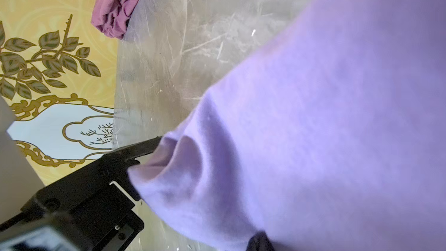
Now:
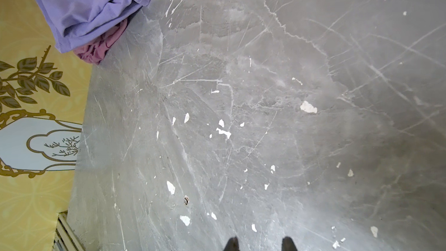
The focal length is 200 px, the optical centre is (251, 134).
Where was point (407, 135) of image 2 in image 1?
out of view
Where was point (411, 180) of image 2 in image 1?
out of view
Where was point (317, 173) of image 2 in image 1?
out of view
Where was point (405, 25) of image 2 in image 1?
out of view
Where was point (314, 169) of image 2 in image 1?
out of view
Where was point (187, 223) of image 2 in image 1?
out of view
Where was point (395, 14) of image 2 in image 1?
out of view
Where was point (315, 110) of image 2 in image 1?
out of view
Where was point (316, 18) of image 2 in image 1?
out of view
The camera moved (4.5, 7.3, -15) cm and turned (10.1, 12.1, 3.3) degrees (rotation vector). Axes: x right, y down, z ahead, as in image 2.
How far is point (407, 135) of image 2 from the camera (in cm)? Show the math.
Match in image 1: out of view, so can't triangulate
Depth by eye ≈ 12.9 cm
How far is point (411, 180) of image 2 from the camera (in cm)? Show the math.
Match in image 1: out of view, so can't triangulate
Depth by eye ≈ 12.5 cm
